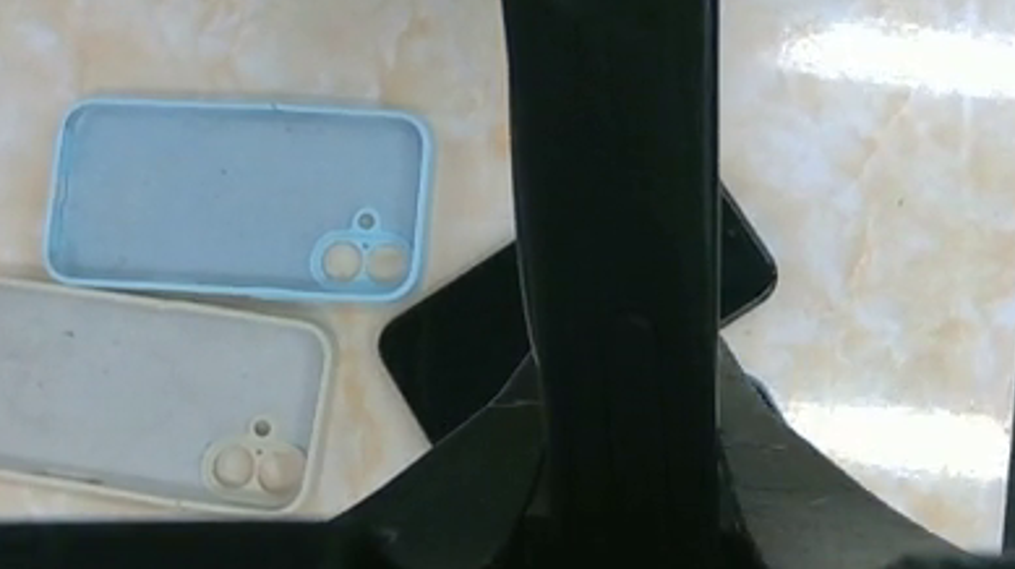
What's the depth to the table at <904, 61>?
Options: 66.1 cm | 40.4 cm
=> 40.4 cm
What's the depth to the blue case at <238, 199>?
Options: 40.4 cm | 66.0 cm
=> 40.4 cm
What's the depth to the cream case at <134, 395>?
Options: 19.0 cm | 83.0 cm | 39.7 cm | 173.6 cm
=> 39.7 cm
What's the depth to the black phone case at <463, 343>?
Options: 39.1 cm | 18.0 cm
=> 39.1 cm
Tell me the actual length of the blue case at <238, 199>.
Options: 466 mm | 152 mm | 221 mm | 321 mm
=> 152 mm
